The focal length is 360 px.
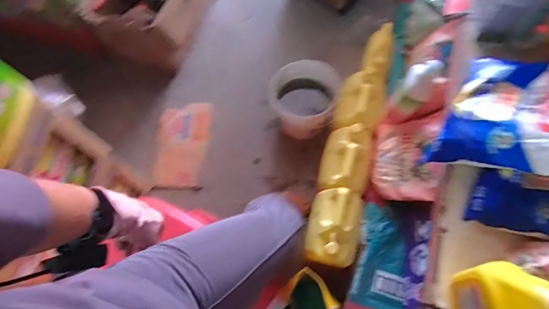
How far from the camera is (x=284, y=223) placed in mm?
637

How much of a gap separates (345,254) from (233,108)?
69.2 centimetres

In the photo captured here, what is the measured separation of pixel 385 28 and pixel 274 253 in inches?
33.16

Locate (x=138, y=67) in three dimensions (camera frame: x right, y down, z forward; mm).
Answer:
(-496, -319, 1316)

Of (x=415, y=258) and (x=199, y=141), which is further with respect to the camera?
(x=199, y=141)

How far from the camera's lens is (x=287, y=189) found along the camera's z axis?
1194mm

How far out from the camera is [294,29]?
1.464 metres

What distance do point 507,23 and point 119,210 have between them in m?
0.717

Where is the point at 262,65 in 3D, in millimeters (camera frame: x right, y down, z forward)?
(-47, -352, 1407)

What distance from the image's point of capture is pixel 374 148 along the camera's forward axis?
1005 millimetres

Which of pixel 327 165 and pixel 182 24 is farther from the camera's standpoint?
pixel 182 24

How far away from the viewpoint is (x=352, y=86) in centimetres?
107.9

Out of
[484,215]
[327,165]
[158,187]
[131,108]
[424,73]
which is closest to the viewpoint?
[484,215]

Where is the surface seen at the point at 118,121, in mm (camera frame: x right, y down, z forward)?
(-614, -129, 1427)

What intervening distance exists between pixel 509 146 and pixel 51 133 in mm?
847

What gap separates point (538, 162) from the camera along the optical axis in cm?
49.8

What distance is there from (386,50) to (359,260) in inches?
23.71

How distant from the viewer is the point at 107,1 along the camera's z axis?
1.319 meters

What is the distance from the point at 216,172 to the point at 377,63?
2.098 feet

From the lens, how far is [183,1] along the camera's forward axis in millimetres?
1224

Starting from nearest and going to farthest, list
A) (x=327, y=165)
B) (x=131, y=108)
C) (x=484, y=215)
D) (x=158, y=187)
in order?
(x=484, y=215), (x=327, y=165), (x=158, y=187), (x=131, y=108)

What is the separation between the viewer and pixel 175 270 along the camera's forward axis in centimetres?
45.5

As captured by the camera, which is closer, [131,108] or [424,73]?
[424,73]
